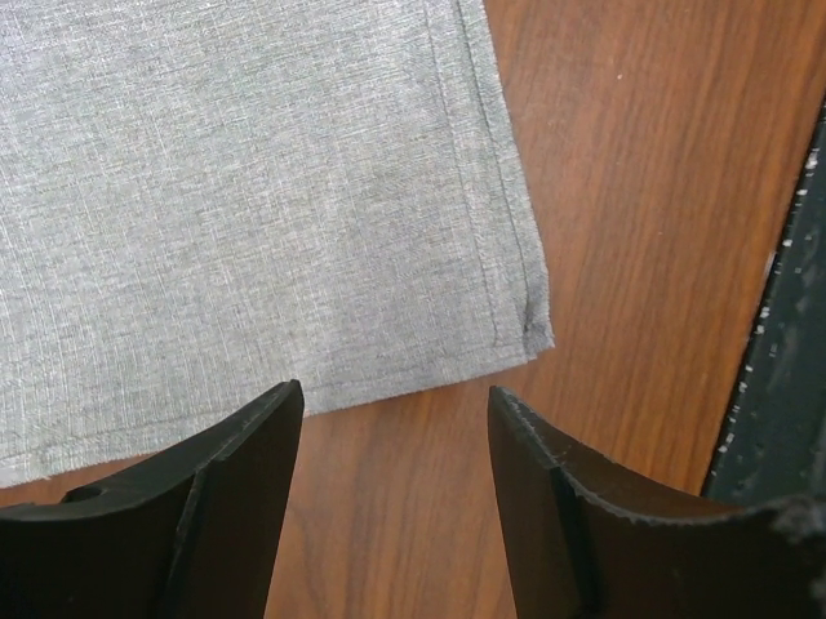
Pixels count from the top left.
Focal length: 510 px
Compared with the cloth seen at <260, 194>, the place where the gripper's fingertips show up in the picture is lower.
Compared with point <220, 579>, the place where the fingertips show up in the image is higher.
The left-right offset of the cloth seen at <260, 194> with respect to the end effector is 56 mm left.
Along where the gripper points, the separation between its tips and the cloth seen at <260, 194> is 90 mm.
